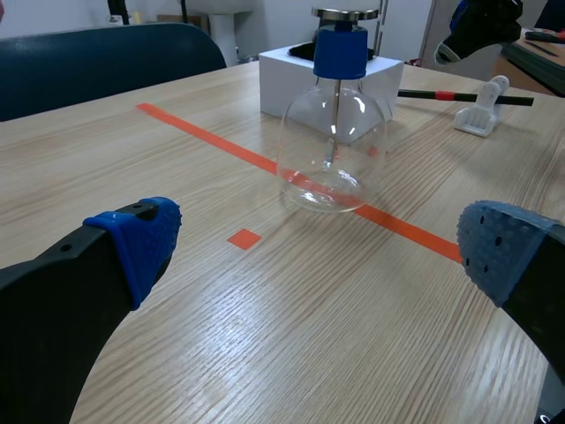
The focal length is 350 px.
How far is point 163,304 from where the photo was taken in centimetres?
22.5

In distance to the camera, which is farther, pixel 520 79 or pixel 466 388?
pixel 520 79

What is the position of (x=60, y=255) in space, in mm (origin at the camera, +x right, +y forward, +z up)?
(-47, 72, -8)

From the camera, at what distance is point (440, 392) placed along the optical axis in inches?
7.27

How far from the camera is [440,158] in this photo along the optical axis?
406 millimetres

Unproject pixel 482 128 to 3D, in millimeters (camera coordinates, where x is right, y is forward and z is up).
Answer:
(267, 467, 122)

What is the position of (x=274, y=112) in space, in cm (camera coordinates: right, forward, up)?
(-1.6, 48.8, 14.9)

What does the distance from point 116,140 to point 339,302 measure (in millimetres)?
331

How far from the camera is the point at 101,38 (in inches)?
22.51

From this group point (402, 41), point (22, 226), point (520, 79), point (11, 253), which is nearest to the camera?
point (11, 253)

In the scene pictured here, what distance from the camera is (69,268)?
2.76 inches

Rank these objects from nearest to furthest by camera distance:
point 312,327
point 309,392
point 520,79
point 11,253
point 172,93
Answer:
point 309,392
point 312,327
point 11,253
point 172,93
point 520,79

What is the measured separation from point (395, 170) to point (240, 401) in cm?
28.7

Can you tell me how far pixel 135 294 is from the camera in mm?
93

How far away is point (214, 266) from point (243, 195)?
9.4 centimetres

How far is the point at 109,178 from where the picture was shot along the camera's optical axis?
343 mm

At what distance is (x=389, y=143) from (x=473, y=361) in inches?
11.52

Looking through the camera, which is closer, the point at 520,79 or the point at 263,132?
the point at 263,132

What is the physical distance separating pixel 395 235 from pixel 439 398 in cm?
13.5

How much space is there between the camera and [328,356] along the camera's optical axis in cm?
20.0

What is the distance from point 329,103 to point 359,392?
0.20 metres

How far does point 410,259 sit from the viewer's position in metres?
0.27

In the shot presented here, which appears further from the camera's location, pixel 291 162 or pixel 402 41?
pixel 402 41
